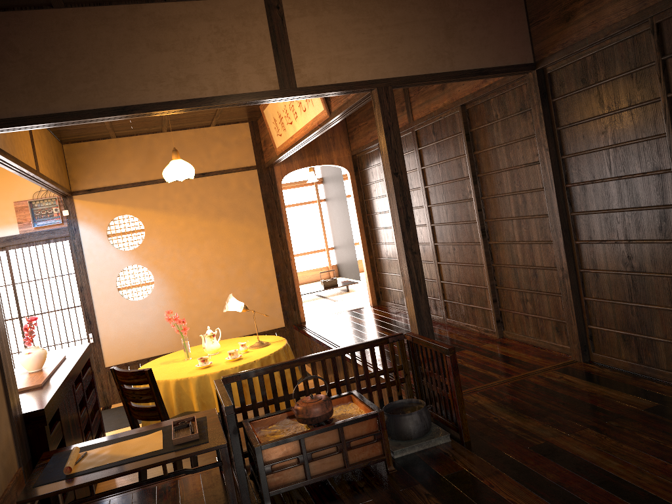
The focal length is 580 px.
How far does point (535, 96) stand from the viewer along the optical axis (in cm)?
394

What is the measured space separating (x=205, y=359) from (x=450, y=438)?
225cm

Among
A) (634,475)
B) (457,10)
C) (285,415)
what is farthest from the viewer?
(457,10)

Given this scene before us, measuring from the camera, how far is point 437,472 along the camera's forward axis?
8.98ft

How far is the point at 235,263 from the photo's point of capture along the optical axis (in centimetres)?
715

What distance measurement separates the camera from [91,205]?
21.9 ft

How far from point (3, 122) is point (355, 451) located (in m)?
2.41

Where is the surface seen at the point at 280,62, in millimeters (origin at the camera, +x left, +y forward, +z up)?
(323, 3385, 1004)

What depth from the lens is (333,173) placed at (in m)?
11.1

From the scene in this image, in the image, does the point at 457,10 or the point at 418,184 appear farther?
the point at 418,184

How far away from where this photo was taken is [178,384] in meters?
4.44

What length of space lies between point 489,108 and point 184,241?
400 cm

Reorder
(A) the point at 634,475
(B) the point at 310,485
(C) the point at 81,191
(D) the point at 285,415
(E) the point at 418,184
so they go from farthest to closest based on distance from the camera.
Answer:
1. (C) the point at 81,191
2. (E) the point at 418,184
3. (D) the point at 285,415
4. (B) the point at 310,485
5. (A) the point at 634,475

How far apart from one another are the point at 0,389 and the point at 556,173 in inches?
138

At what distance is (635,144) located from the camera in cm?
330

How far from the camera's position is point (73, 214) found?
662cm

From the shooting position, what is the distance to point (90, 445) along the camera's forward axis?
116 inches

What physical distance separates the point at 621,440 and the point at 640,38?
2096mm

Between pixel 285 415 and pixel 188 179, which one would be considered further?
pixel 188 179

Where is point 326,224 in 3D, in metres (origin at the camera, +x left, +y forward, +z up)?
(0.27, 16.34, 0.31)

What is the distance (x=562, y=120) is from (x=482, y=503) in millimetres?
2514

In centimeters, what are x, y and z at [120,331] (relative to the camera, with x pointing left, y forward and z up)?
(250, 675, -112)

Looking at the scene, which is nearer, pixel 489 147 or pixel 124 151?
pixel 489 147
